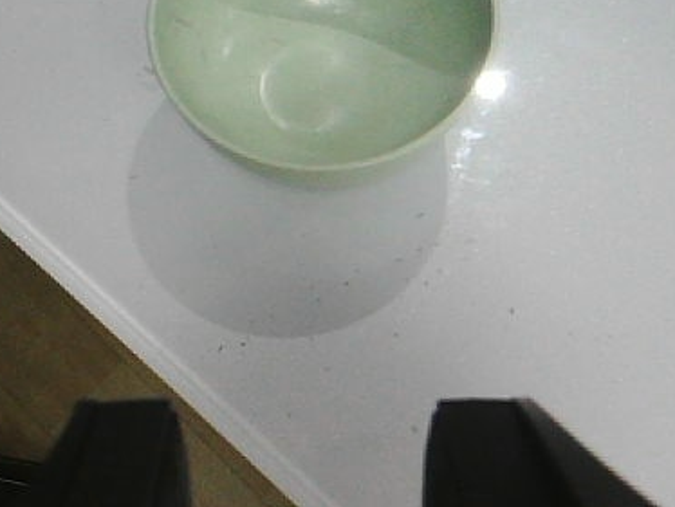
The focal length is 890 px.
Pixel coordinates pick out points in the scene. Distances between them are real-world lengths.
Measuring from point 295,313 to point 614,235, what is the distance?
0.134m

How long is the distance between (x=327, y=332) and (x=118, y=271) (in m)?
0.090

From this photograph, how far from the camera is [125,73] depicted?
395 mm

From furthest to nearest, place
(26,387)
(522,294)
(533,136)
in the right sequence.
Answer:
(26,387) > (533,136) > (522,294)

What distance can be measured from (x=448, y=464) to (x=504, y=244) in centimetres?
27.7

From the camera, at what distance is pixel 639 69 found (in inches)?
15.75

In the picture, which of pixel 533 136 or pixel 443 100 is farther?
pixel 533 136

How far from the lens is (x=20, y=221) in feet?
1.215

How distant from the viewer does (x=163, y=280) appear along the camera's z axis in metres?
0.361

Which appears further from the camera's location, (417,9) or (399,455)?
(417,9)

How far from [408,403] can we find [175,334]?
9.6 centimetres

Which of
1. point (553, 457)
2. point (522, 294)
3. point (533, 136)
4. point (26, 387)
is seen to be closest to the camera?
point (553, 457)

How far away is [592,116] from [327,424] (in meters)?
0.176

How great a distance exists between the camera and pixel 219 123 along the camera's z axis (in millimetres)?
355

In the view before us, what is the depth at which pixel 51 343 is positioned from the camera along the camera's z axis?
1204mm

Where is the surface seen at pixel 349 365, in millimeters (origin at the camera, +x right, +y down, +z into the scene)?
(4, 44, 350)

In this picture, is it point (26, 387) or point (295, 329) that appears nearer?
point (295, 329)

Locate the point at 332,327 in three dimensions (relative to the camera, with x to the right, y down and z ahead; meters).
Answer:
(-0.002, 0.029, 0.355)

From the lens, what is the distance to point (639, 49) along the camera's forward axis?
15.90 inches

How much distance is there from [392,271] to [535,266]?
0.057m

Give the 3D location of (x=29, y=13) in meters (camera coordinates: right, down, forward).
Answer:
(-0.144, -0.112, 0.406)

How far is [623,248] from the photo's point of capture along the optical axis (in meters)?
0.370

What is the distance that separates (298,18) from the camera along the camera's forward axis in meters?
0.383
